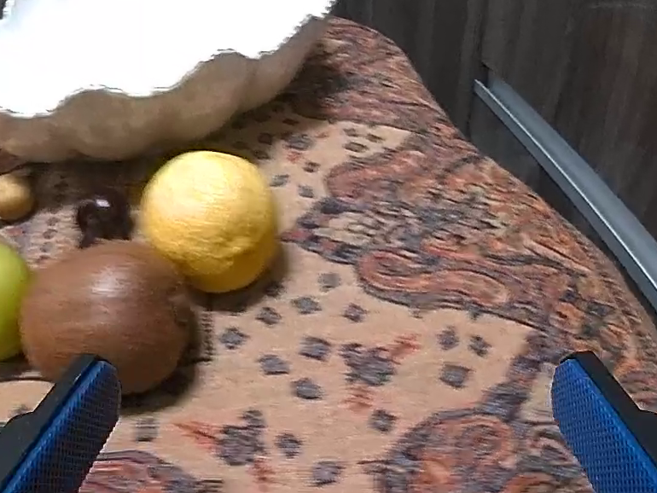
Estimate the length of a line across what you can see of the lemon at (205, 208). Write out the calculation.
Actual size ≈ 5.7 cm
Edge pixels: (163, 166), (265, 268)
Size in the image = √((265 − 163)² + (268 − 166)²) = 144 px
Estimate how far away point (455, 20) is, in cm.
54.0
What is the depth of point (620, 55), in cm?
30.9
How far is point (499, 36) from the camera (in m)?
0.467
